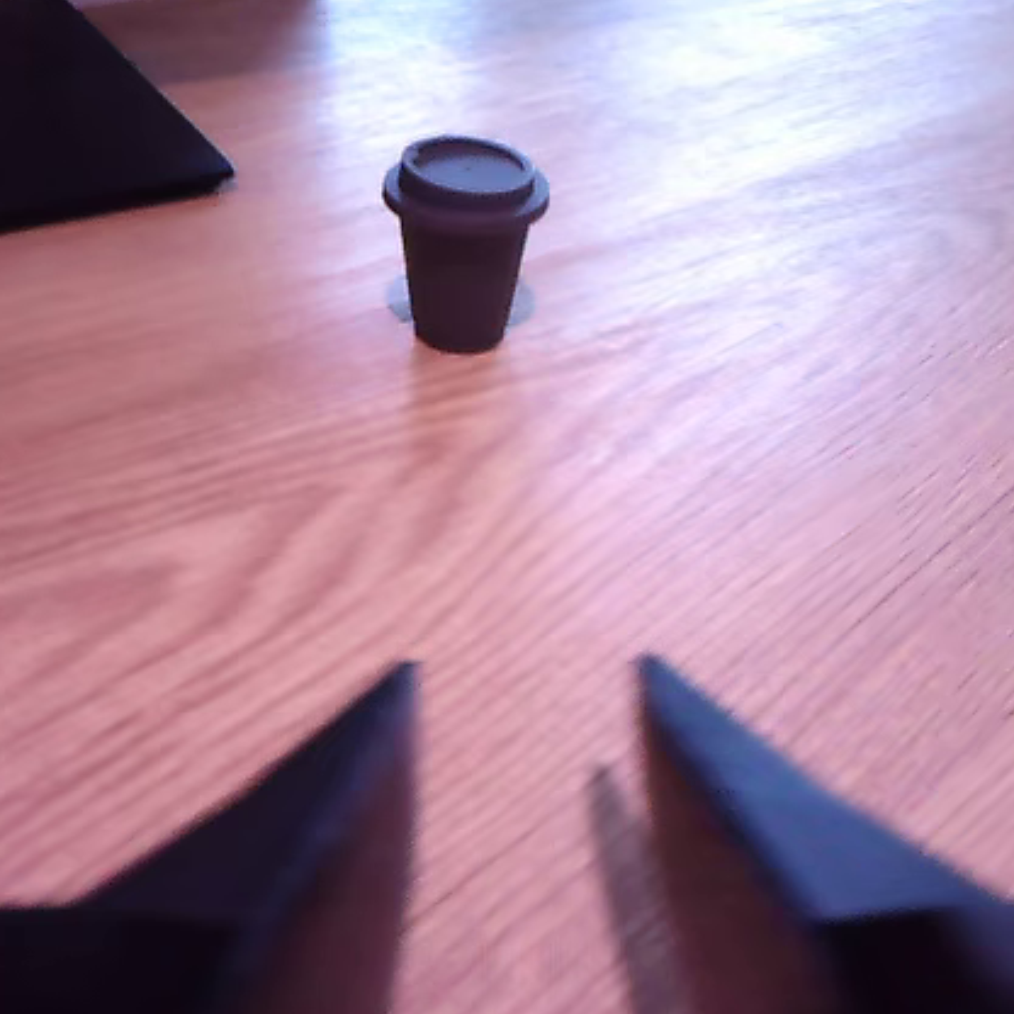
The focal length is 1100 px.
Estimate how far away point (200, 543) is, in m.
0.200
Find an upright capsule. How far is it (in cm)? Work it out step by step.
Pixel: (465, 244)
Opposite edges: (418, 336), (483, 139)
Size in the image = √((483 − 418)² + (336 − 139)²) = 207 px
Actual size ≈ 4.7 cm
Distance from the camera = focal length × actual size / size in the image = 1100 × 4.7 / 207 = 25.0 cm
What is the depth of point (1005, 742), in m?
0.174
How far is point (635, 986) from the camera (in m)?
0.140
